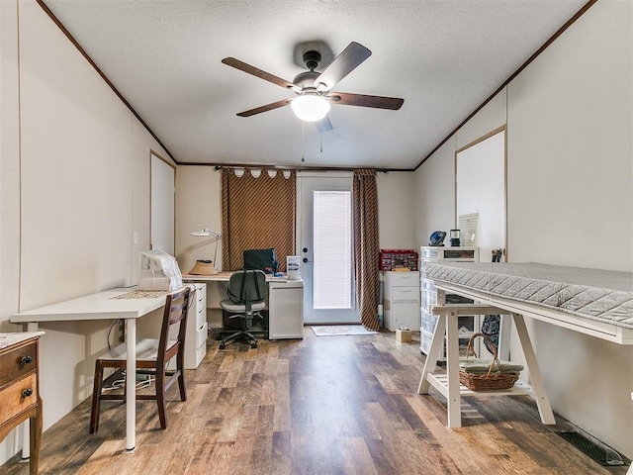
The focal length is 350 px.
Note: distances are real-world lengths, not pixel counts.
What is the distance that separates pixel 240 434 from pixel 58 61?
252 cm

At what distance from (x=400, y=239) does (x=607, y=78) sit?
10.6 feet

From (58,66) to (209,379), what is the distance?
245 cm

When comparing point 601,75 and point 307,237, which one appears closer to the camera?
point 601,75

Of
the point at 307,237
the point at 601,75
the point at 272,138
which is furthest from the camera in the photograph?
the point at 307,237

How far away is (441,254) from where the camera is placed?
345 cm

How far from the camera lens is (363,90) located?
119 inches

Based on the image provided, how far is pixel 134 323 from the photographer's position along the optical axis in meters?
1.90

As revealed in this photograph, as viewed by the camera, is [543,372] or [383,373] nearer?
[543,372]

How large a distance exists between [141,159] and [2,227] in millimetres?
1932

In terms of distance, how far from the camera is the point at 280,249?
15.8ft

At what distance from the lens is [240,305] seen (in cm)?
397

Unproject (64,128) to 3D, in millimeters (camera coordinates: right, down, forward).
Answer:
(-1618, -702, 2268)

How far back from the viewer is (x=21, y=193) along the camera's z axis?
1870 mm

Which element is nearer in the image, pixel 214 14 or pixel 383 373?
pixel 214 14

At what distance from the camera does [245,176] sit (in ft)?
15.8

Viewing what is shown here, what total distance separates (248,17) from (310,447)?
2.56 metres

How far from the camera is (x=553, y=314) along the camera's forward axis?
1.43 m

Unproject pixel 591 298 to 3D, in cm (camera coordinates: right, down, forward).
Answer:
(96, 21, 123)

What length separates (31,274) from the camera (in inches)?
77.0

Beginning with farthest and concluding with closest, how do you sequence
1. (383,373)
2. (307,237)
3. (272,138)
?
(307,237), (272,138), (383,373)

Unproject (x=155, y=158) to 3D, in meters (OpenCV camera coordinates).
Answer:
(-1.79, -0.87, 3.92)

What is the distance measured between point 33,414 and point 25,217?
3.34ft
